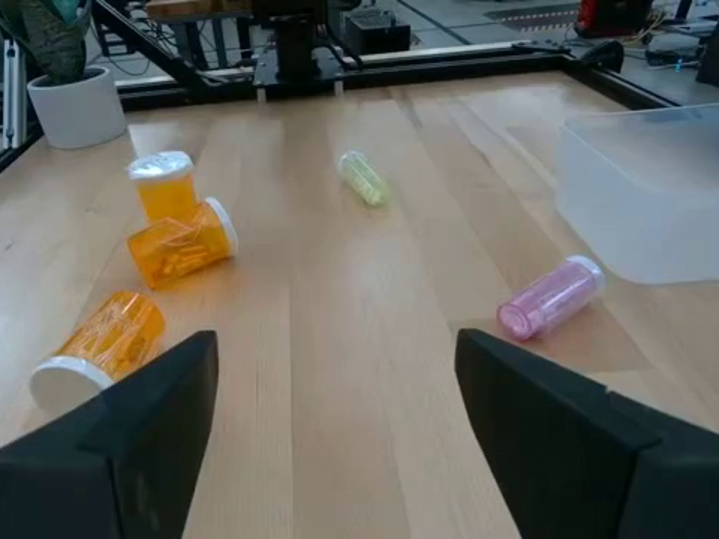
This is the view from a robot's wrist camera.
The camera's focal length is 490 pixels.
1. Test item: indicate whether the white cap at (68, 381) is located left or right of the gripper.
left
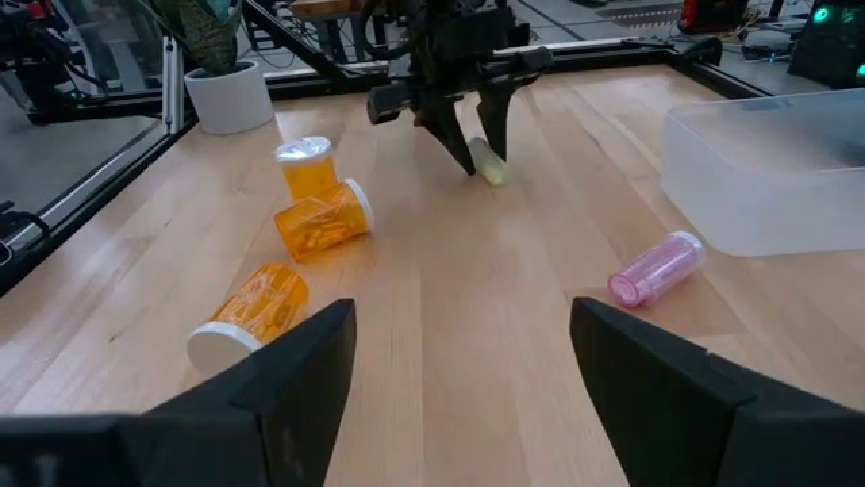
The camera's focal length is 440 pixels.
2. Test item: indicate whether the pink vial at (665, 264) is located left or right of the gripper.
right
